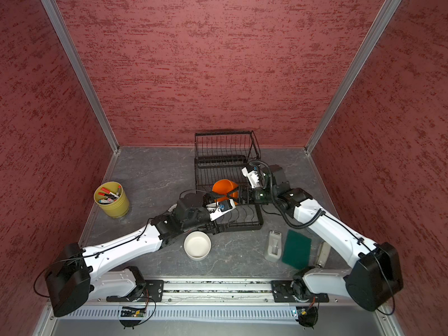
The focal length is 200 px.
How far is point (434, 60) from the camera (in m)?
0.598
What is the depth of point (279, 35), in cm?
79.7
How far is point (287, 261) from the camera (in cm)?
82.7
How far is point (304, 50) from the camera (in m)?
0.842
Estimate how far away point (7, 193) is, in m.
0.580
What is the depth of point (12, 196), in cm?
59.4
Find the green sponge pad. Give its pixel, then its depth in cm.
(296, 251), 85.2 cm
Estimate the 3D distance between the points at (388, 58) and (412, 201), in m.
0.519
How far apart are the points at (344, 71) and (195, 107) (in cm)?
70.9
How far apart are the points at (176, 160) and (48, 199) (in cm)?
61.9
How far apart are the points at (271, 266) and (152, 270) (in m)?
0.475
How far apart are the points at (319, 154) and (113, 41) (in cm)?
118.4
